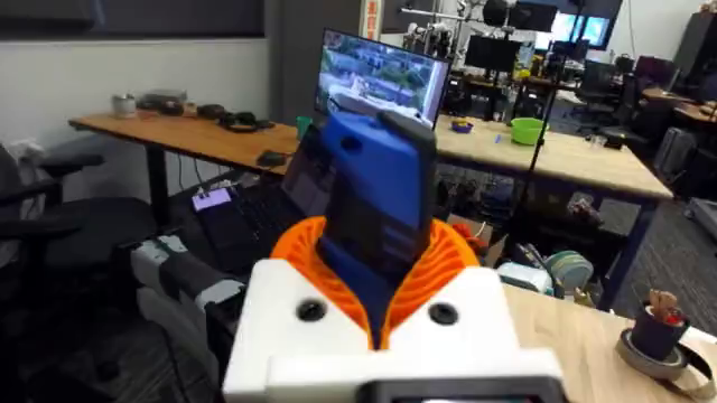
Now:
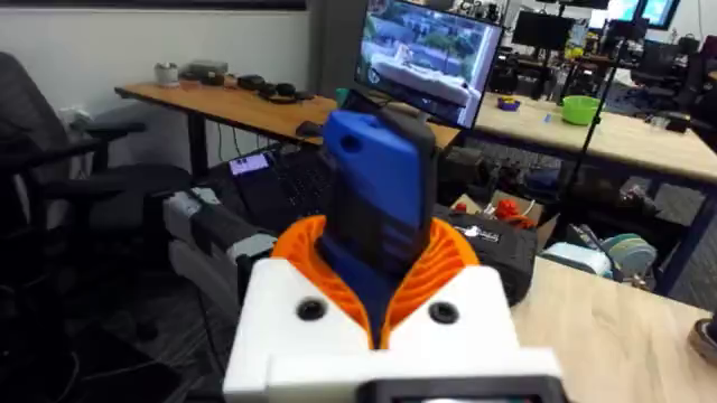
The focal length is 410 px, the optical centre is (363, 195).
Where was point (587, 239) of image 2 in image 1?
[532, 257]
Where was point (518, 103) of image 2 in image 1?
[470, 125]
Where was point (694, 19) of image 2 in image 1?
[627, 40]
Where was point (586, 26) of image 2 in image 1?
[532, 48]
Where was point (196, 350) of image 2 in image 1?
[161, 387]
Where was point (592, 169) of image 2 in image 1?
[540, 186]
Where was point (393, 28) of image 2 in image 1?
[349, 61]
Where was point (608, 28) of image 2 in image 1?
[552, 50]
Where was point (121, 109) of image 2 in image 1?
[75, 142]
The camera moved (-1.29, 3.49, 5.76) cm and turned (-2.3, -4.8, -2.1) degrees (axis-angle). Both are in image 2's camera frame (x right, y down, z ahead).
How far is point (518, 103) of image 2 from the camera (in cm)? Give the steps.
Match in image 1: (470, 125)
Lens distortion: small
Corrected for the turn = (470, 125) rotated by (2.3, 4.8, 2.1) degrees = (511, 111)
Parallax in y = 111 - 103 = 8 px, too small to triangulate
Depth ~ 250.6 cm
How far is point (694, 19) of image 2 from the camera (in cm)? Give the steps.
Match in image 1: (627, 40)
Lens distortion: small
Corrected for the turn = (627, 40) rotated by (2.3, 4.8, 2.1) degrees = (690, 22)
Parallax in x = 690 - 694 = -4 px, too small to triangulate
Depth ~ 548.8 cm
